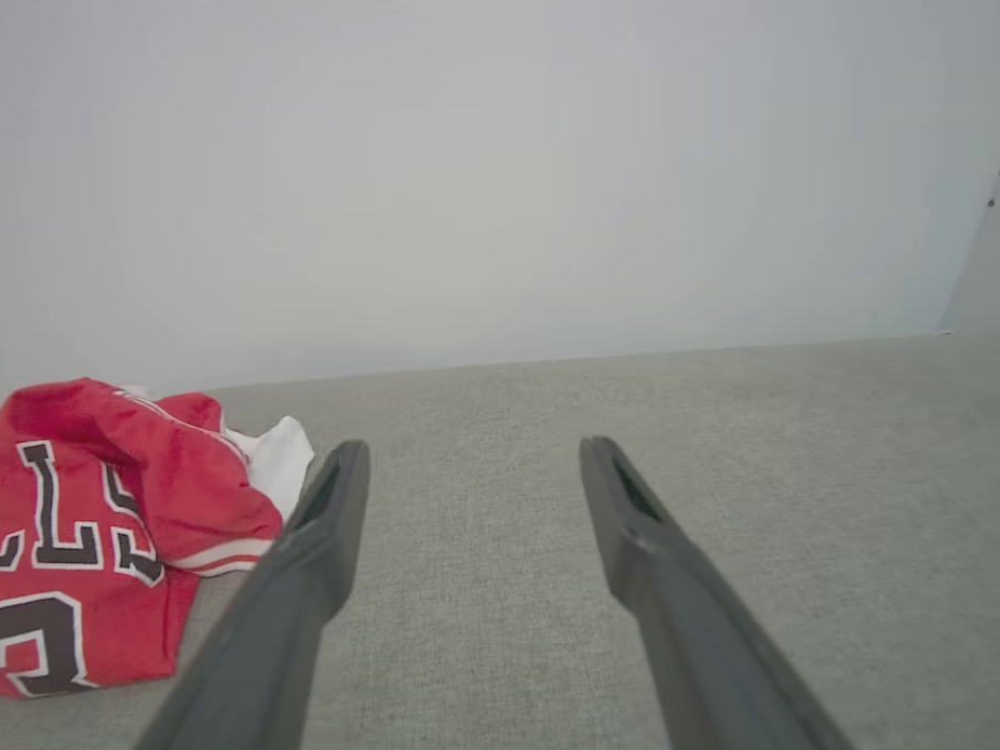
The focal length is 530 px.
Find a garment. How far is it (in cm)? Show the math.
Location: (112, 509)
Opposite edges: (76, 689), (149, 399)
Apparent size = sqrt((149 - 76)^2 + (689 - 399)^2) = 299 px
Real size ≈ 12.9 cm
Distance = focal length * real size / apparent size = 530 * 12.9 / 299 = 22.9 cm
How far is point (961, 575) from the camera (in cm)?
23.7
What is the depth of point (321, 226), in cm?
55.5
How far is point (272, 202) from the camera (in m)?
0.539
